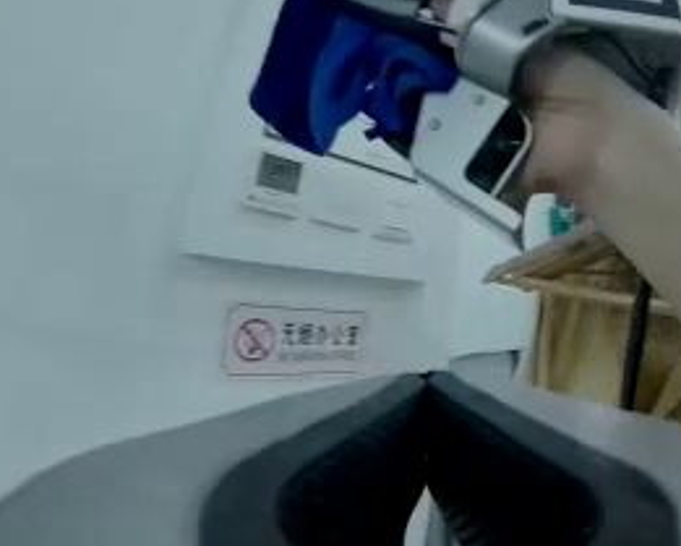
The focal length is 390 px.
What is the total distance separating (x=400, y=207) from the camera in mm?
685

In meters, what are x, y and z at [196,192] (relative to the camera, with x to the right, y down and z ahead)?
(-0.198, -0.105, 0.534)

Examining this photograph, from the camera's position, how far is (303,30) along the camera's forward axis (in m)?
0.203

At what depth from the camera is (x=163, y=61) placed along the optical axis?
494mm

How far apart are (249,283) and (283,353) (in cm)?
13.0

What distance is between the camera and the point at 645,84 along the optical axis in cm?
14.2

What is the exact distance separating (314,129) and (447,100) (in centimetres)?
9.6

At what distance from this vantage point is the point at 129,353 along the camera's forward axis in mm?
537

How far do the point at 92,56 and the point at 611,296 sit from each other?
2.551 ft

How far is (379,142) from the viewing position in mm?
648

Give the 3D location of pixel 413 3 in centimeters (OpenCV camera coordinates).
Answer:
(3.1, -13.0, 16.1)

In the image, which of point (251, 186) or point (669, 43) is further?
point (251, 186)

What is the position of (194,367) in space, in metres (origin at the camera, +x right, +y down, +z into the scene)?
(-0.212, 0.139, 0.585)

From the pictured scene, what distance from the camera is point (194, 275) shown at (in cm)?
56.7

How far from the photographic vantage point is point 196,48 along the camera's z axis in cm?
51.0

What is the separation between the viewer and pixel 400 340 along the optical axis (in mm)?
757

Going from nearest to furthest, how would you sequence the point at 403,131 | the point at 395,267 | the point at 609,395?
1. the point at 403,131
2. the point at 609,395
3. the point at 395,267

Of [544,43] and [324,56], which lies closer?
[544,43]

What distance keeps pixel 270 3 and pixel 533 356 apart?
0.764 meters

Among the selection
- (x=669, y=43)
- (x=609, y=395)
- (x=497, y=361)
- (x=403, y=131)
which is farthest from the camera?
(x=497, y=361)

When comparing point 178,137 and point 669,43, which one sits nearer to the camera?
point 669,43

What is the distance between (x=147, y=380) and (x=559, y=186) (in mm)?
574

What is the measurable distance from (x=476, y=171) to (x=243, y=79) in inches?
19.16
